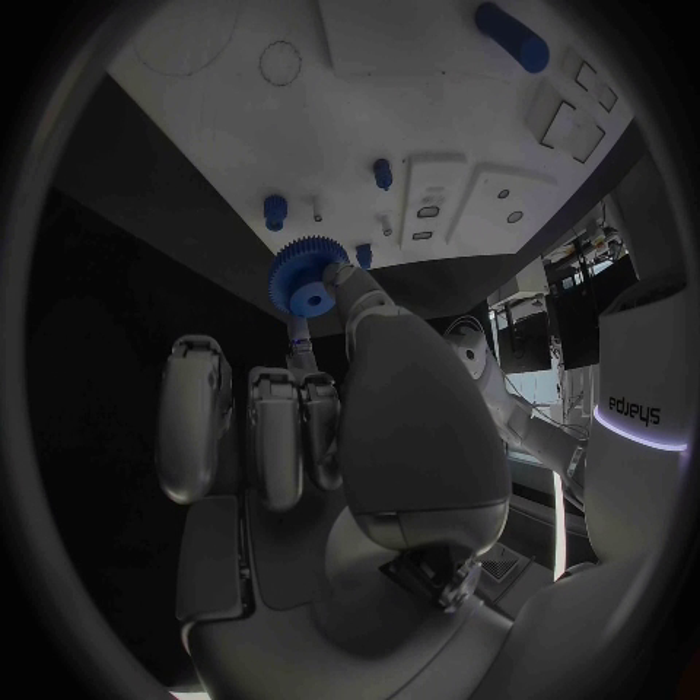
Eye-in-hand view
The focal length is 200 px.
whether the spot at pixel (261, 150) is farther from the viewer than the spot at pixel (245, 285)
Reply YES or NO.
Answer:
NO.
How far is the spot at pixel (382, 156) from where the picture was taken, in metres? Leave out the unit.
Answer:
0.126
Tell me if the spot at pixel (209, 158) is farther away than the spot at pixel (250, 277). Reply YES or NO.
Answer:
NO.
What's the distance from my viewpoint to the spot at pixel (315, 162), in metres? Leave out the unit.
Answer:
0.126
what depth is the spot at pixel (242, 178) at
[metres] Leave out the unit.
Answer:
0.123
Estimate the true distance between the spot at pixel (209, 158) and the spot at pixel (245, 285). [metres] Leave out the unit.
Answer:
0.207
